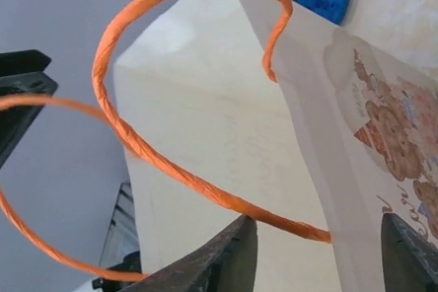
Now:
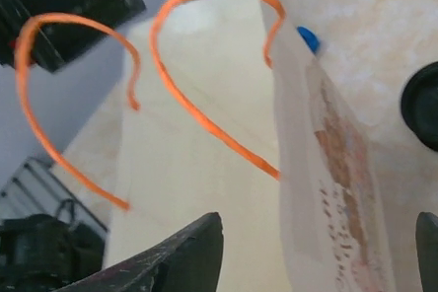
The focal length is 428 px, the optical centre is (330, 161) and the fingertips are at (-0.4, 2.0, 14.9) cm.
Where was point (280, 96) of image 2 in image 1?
[297, 111]
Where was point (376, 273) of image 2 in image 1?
out of view
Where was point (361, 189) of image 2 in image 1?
out of view
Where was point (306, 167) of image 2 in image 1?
[355, 187]
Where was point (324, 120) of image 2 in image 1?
[366, 107]
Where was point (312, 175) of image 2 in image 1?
[365, 192]
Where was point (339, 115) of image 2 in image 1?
[389, 83]
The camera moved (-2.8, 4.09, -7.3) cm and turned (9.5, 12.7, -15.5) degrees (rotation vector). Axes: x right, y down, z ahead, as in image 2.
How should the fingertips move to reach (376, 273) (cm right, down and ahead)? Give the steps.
Match in image 1: out of view, so can't triangulate
Depth by eye ≈ 38.7 cm
Right of the camera = (x − centre x) × depth ÷ focal length = (376 − 330) × 38.7 ÷ 428 = 4.2 cm
Down from the camera = (y − centre y) × depth ÷ focal length = (273 − 161) × 38.7 ÷ 428 = 10.1 cm
Offset = (right, down, depth) − fingertips = (4.2, 10.1, 38.7) − (-0.4, 2.0, 14.9) = (4.6, 8.1, 23.8) cm
Between the fingers? no
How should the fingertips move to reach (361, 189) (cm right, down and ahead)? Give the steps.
Match in image 1: out of view, so can't triangulate
Depth by eye ≈ 41.5 cm
Right of the camera = (x − centre x) × depth ÷ focal length = (361 − 330) × 41.5 ÷ 428 = 3.0 cm
Down from the camera = (y − centre y) × depth ÷ focal length = (189 − 161) × 41.5 ÷ 428 = 2.7 cm
Offset = (right, down, depth) − fingertips = (3.0, 2.7, 41.5) − (-0.4, 2.0, 14.9) = (3.4, 0.7, 26.6) cm
Between the fingers? no
